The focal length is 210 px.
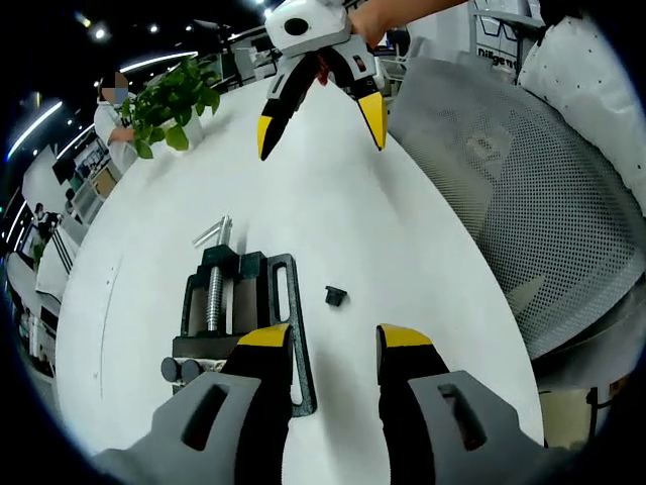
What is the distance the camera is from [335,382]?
13.4 centimetres

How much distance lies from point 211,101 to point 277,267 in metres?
0.638

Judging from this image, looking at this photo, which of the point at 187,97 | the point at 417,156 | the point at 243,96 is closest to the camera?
the point at 417,156

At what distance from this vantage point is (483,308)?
0.479 ft

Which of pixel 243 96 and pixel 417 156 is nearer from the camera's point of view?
pixel 417 156

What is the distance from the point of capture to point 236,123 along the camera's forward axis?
56.9 cm

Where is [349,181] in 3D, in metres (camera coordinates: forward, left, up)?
(0.278, -0.025, 0.070)

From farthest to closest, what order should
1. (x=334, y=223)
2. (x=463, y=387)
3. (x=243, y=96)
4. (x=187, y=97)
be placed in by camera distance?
(x=243, y=96), (x=187, y=97), (x=334, y=223), (x=463, y=387)

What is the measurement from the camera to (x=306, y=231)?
23.4cm

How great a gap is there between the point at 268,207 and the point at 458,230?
0.764ft

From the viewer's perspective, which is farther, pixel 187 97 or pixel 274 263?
pixel 187 97

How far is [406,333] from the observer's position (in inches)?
3.62

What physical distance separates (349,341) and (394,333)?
0.241ft

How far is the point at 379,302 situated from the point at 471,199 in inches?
6.84

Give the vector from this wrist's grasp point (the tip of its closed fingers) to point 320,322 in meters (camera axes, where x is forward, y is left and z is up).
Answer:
(0.053, 0.013, -0.017)

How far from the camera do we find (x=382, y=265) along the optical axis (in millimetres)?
194

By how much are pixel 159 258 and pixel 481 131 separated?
489mm

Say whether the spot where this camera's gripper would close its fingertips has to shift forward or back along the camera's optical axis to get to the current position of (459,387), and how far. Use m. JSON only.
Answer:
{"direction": "back", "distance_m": 0.068}

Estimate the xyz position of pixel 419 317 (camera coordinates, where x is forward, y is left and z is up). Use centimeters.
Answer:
(15.6, -7.3, -7.0)

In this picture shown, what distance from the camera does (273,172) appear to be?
1.071 ft

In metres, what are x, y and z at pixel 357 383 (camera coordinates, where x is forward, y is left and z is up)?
(0.131, -0.020, -0.113)

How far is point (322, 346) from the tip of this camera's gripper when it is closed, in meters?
0.052

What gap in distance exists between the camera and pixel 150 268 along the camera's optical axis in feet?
0.791

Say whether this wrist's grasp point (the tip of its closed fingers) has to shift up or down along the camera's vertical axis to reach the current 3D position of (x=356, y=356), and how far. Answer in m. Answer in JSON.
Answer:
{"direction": "down", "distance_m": 0.037}

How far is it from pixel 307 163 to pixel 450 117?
0.761 feet

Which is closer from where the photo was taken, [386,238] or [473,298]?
[473,298]

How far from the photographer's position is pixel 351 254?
0.207m
